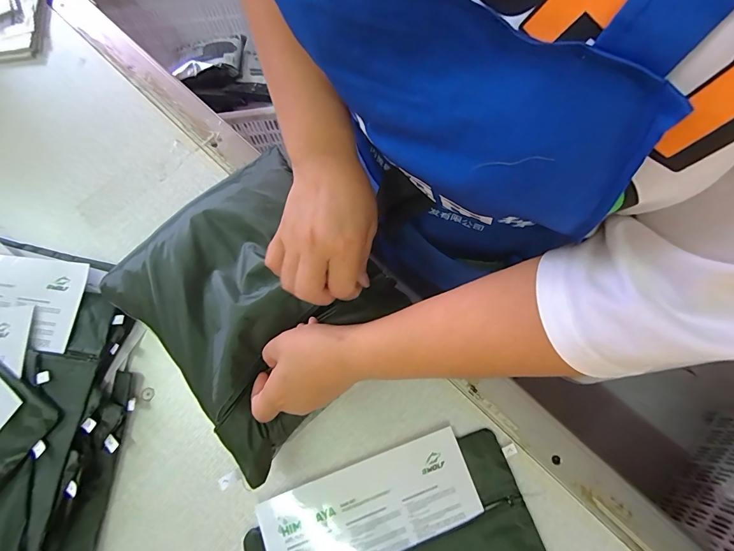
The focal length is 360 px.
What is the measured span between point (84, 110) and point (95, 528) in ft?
1.697

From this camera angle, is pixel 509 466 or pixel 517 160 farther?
pixel 509 466

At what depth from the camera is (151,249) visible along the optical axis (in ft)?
1.223

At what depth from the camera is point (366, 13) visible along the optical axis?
149 millimetres

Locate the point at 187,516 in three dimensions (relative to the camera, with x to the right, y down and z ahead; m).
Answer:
(-0.178, 0.240, 0.356)

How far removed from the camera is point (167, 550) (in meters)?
0.351

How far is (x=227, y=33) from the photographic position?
1376mm

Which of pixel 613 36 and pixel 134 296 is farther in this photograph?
pixel 134 296

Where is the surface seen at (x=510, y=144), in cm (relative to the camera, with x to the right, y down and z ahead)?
(6.1, -5.6, 15.4)

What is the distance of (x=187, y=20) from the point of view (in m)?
1.386

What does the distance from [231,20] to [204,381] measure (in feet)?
5.032

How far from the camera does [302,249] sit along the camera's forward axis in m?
0.280

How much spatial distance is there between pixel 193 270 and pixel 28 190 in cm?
29.3

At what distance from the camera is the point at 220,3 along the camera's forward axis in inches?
53.42

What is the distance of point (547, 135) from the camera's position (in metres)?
0.141

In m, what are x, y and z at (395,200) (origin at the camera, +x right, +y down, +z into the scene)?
(0.026, -0.069, 0.330)

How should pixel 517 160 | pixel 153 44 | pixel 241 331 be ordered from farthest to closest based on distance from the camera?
pixel 153 44 → pixel 241 331 → pixel 517 160

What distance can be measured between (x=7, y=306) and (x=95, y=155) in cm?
21.3

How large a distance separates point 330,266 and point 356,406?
7.18 inches

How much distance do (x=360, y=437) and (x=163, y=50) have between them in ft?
5.433

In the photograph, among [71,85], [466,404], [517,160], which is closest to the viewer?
[517,160]

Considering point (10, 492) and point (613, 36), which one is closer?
point (613, 36)

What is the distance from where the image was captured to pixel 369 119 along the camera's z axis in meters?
0.222
